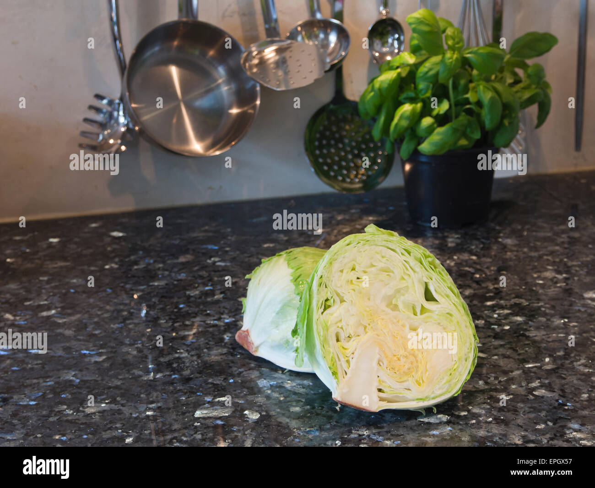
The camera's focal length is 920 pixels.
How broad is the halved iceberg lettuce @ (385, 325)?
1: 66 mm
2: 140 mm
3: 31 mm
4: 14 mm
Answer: 2
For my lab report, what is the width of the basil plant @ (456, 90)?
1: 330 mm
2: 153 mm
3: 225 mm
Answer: 3
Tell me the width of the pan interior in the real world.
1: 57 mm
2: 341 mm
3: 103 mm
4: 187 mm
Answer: 4
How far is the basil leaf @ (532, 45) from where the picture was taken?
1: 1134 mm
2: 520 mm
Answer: 1
